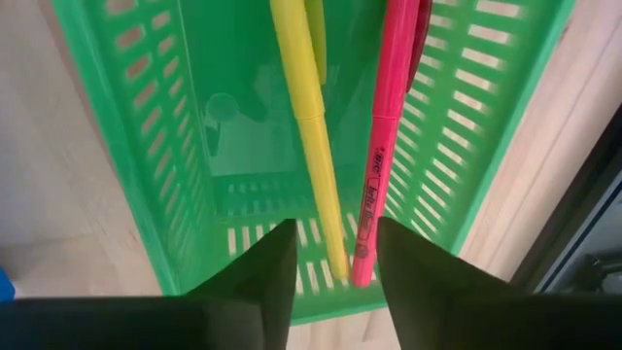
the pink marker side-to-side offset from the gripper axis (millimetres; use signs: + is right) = 18
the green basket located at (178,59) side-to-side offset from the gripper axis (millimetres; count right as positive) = -54
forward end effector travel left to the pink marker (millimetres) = 8
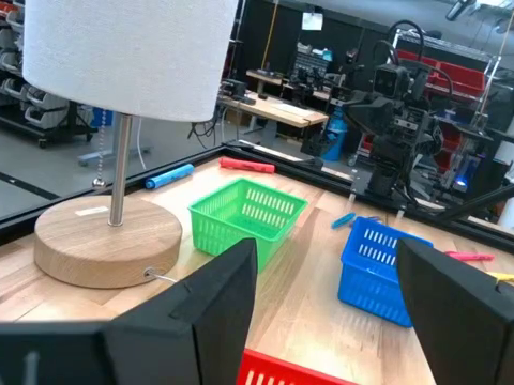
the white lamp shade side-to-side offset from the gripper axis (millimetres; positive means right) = -142
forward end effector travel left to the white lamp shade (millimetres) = 185
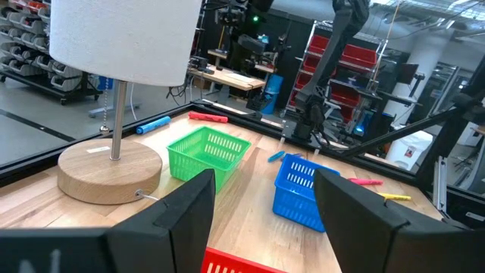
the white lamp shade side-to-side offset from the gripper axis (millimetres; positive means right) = -142
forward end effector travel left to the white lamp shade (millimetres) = 185
